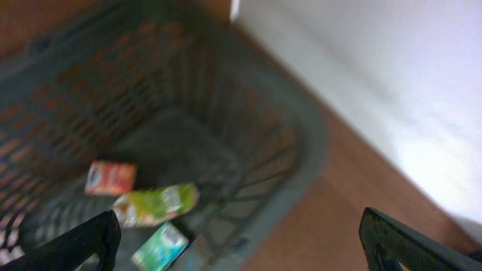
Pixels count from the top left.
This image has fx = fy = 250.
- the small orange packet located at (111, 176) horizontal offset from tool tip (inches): left: 9.0
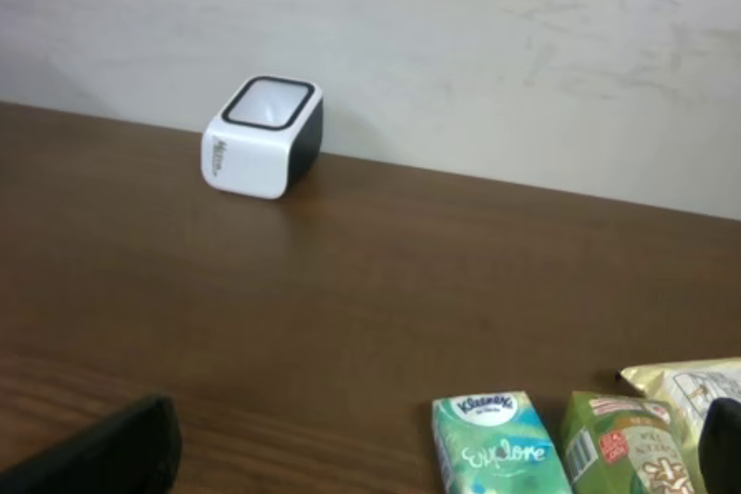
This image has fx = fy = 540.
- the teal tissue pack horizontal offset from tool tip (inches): right: 1.2
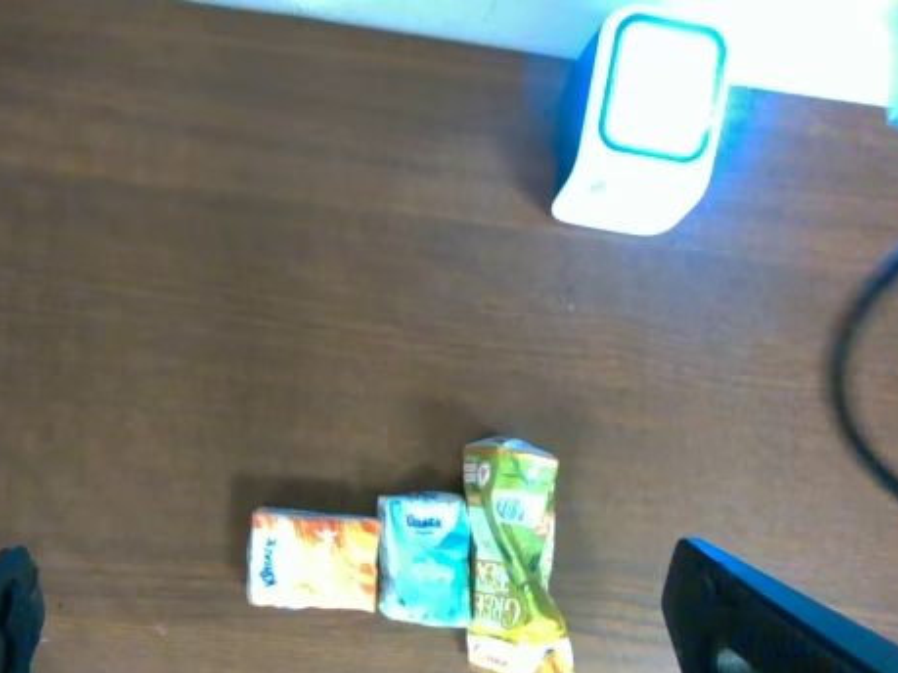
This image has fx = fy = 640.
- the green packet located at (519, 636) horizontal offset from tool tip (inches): right: 3.5
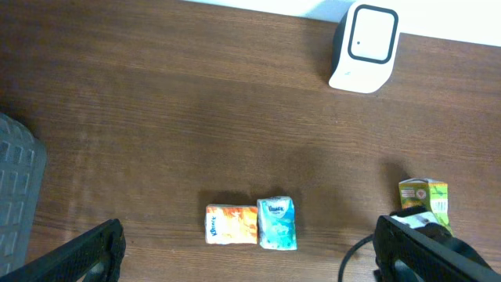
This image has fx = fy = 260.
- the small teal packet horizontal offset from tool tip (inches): right: 1.4
